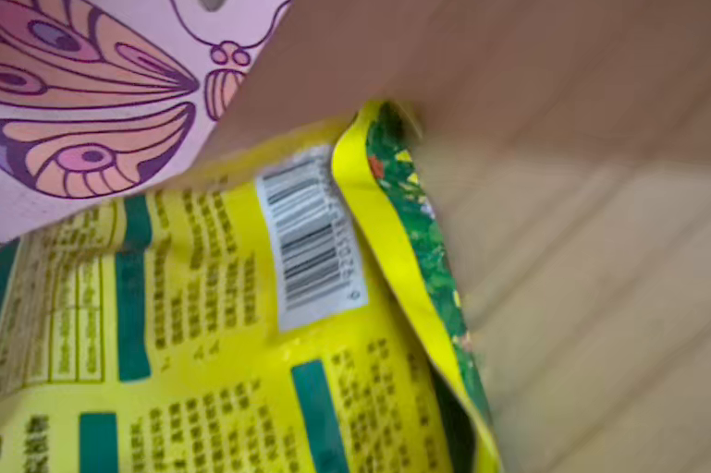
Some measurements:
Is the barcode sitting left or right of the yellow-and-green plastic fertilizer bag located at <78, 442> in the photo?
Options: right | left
right
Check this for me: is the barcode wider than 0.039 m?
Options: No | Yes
No
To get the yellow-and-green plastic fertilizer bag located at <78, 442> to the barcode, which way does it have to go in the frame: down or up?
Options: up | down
up
